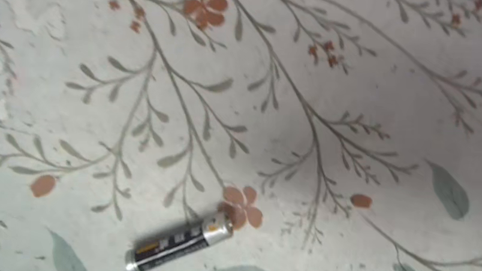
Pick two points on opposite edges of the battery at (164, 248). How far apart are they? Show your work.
True size ~ 4.5 cm
Edges: (125, 264), (230, 222)
Apparent size = sqrt((230 - 125)**2 + (264 - 222)**2) = 113 px
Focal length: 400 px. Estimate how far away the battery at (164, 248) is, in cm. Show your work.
Distance = focal length * true size / apparent size = 400 * 4.5 / 113 = 15.9 cm
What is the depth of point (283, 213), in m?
0.161
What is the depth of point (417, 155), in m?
0.158
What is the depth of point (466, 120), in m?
0.156
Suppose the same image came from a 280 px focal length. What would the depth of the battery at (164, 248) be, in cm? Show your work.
Distance = focal length * true size / apparent size = 280 * 4.5 / 113 = 11.2 cm
